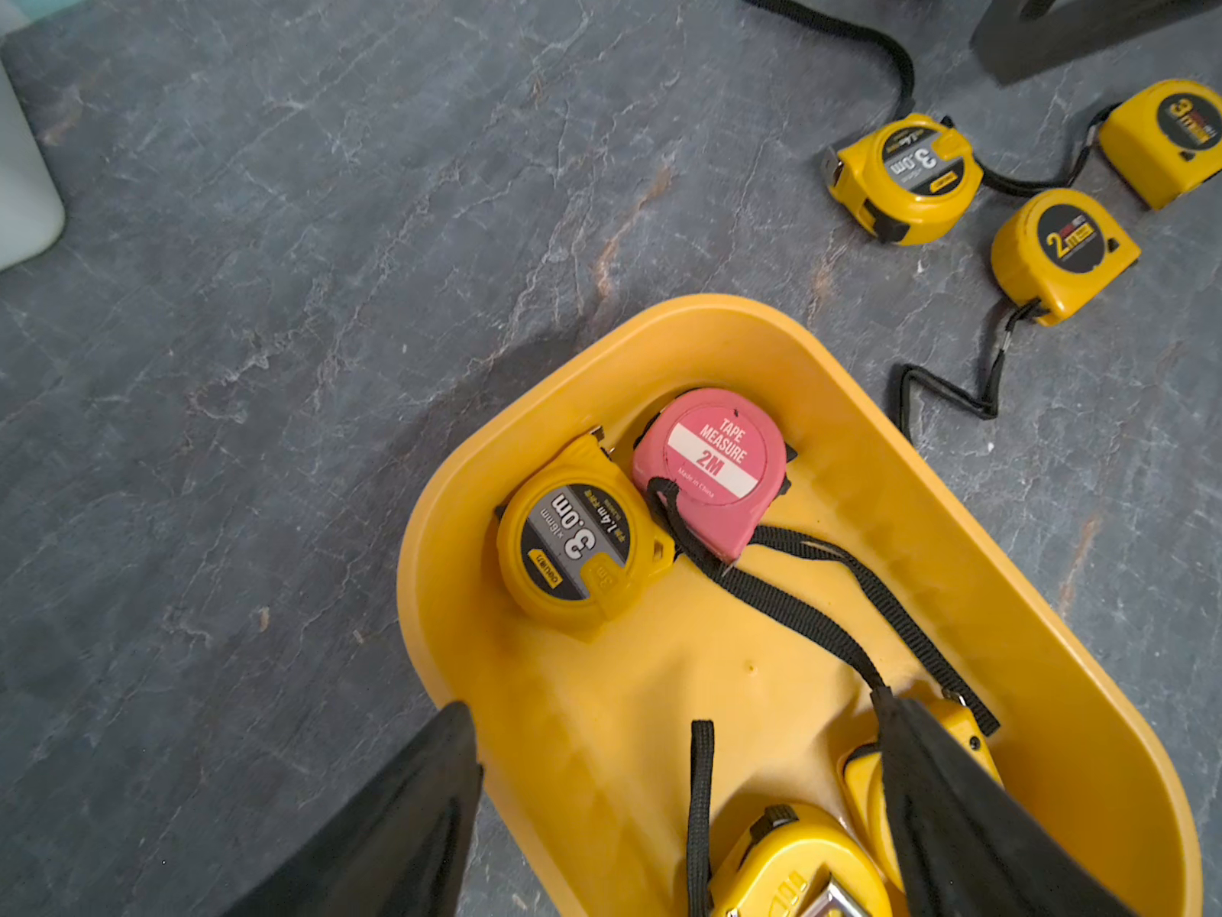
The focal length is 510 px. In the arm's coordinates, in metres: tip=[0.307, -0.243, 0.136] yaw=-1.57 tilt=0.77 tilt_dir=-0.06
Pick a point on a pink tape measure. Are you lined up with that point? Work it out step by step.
Pink tape measure: pixel (713, 468)
Going straight down, the gripper lands at: (655, 668)
Error right in the picture ≈ 0.022 m
Error up in the picture ≈ 0.071 m
Picture right, in the arm's axes = (cos(yaw), sin(yaw)) = (cos(-1.57), sin(-1.57)) = (0.001, -1.000)
Picture up, in the arm's axes = (-sin(yaw), cos(yaw)) = (1.000, 0.001)
Move = error right * picture right + error up * picture up = 0.022 * (0.001, -1.000) + 0.071 * (1.000, 0.001) = (0.071, -0.022) m
New position = tip + move = (0.307, -0.243) + (0.071, -0.022) = (0.378, -0.265) m
Length of the move = sqrt(0.071^2 + (-0.022)^2) = 0.074 m
Lined up (within 0.02 m)? 0.074 >= 0.02, so no
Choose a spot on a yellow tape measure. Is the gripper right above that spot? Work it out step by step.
Yellow tape measure: pixel (578, 547)
Going straight down, the gripper lands at: (655, 668)
Error right in the picture ≈ -0.030 m
Error up in the picture ≈ 0.041 m
Picture right, in the arm's axes = (cos(yaw), sin(yaw)) = (cos(-1.57), sin(-1.57)) = (0.001, -1.000)
Picture up, in the arm's axes = (-sin(yaw), cos(yaw)) = (1.000, 0.001)
Move = error right * picture right + error up * picture up = -0.030 * (0.001, -1.000) + 0.041 * (1.000, 0.001) = (0.041, 0.030) m
New position = tip + move = (0.307, -0.243) + (0.041, 0.030) = (0.348, -0.213) m
Length of the move = sqrt(0.041^2 + 0.030^2) = 0.051 m
Lined up (within 0.02 m)? 0.051 >= 0.02, so no
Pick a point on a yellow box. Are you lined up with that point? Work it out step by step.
Yellow box: pixel (1044, 635)
Going straight down, the gripper lands at: (655, 668)
Error right in the picture ≈ 0.123 m
Error up in the picture ≈ 0.013 m
Picture right, in the arm's axes = (cos(yaw), sin(yaw)) = (cos(-1.57), sin(-1.57)) = (0.001, -1.000)
Picture up, in the arm's axes = (-sin(yaw), cos(yaw)) = (1.000, 0.001)
Move = error right * picture right + error up * picture up = 0.123 * (0.001, -1.000) + 0.013 * (1.000, 0.001) = (0.013, -0.123) m
New position = tip + move = (0.307, -0.243) + (0.013, -0.123) = (0.320, -0.366) m
Length of the move = sqrt(0.013^2 + (-0.123)^2) = 0.124 m
Lined up (within 0.02 m)? 0.124 >= 0.02, so no
